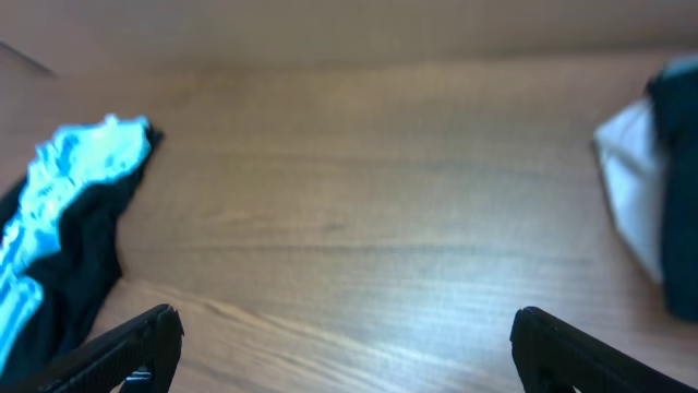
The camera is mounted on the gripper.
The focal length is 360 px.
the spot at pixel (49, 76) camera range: 80 centimetres
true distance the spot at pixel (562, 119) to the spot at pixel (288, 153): 34 centimetres
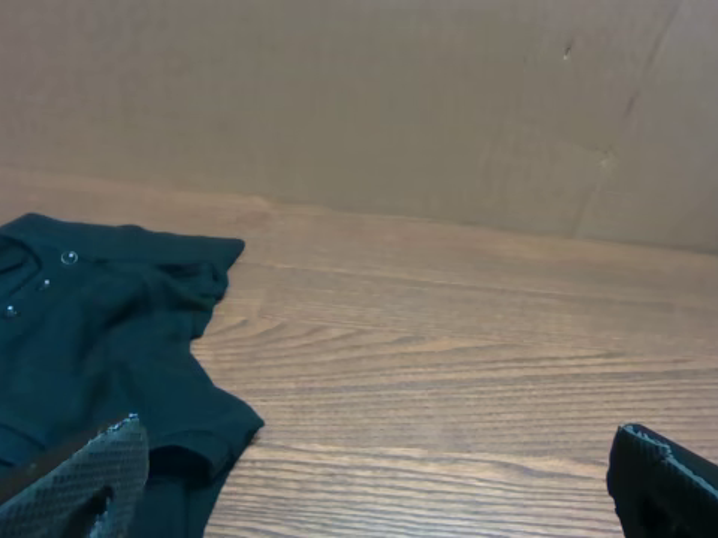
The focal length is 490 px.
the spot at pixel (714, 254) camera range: 68 centimetres
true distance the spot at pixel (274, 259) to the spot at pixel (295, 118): 18 centimetres
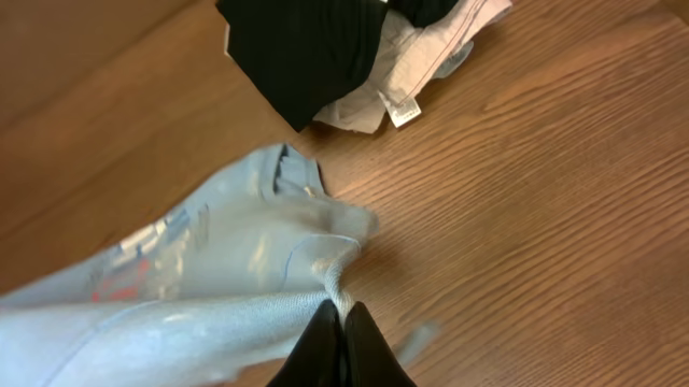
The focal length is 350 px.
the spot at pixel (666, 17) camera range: 42 centimetres
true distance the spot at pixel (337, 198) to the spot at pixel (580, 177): 29 centimetres
